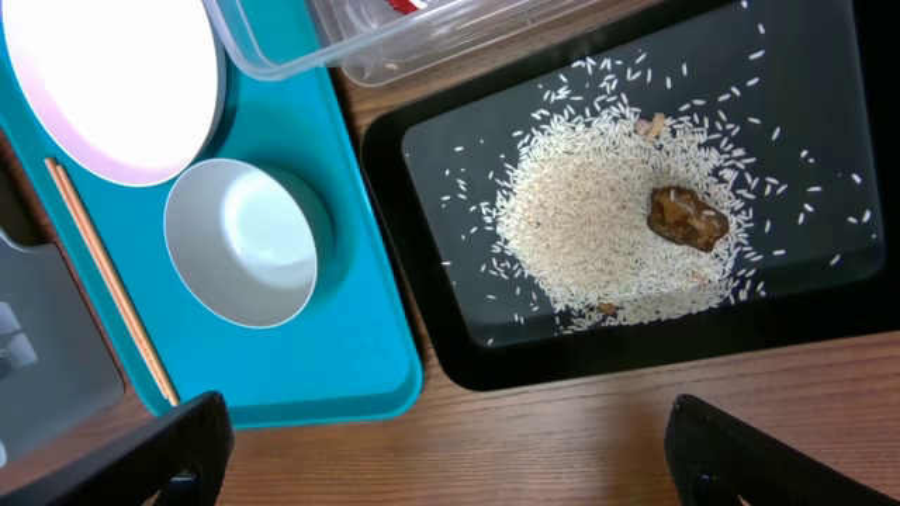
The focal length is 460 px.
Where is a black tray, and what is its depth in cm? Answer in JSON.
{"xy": [838, 308], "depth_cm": 25.0}
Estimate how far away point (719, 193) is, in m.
0.260
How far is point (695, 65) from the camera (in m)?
0.245
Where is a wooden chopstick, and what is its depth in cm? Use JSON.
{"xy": [61, 177], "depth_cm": 39.1}
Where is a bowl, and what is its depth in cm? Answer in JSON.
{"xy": [248, 224], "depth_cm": 35.1}
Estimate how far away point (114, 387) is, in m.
0.458
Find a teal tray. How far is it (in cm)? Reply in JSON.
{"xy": [326, 370], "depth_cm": 38.4}
